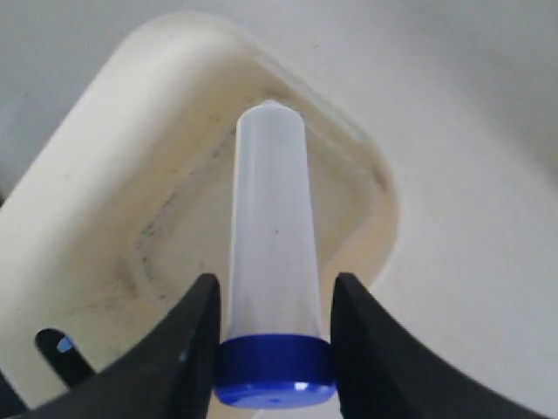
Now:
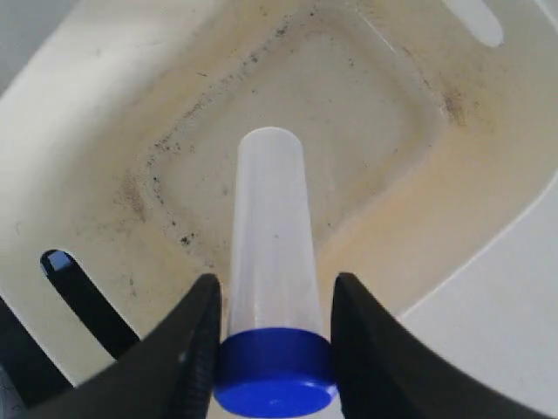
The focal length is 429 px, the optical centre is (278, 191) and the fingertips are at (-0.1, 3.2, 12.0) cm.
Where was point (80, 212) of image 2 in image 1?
[74, 295]
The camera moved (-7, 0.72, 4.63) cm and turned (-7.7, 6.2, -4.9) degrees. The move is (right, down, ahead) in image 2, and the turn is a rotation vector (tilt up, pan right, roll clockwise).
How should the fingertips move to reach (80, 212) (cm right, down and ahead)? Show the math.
In image 1: (74, 295)
Lens distortion: small
Without the rotation = (74, 295) rotated by (7.7, -6.2, 4.9) degrees = (13, 220)
Shift in x = 13 - 80 = -67 px
Pixels from centre = 13 - 278 = -265 px
Depth = (focal length × move right - pixels from centre × move ahead) / shift = (429 × (-7) - (-265) × 4.63) / (-67) = (-3003 - (-1226.95)) / (-67) = -1776.05 / (-67) = 26.5 cm
Right of the camera = (x - centre x) × depth / focal length = (80 - 278) × 26.5 / 429 = -12.2 cm
Down from the camera = (y - centre y) × depth / focal length = (212 - 191) × 26.5 / 429 = 1.3 cm
Offset = (right, down, depth) - fingertips = (-12.2, 1.3, 26.5) - (-0.1, 3.2, 12.0) = (-12.1, -1.9, 14.5) cm
Would closing now pinch that exact spot? no
